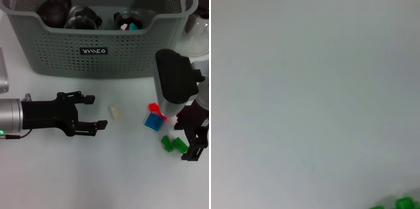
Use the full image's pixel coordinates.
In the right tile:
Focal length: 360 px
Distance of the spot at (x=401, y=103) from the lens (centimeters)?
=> approx. 19.8 centimeters
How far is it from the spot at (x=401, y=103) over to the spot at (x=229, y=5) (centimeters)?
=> approx. 11.4 centimeters
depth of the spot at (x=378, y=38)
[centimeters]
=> approx. 20.3 centimeters
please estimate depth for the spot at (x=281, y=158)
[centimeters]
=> approx. 20.0 centimeters
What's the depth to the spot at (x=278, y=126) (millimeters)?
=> approx. 202 millimeters
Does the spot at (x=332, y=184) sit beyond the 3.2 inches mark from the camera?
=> yes
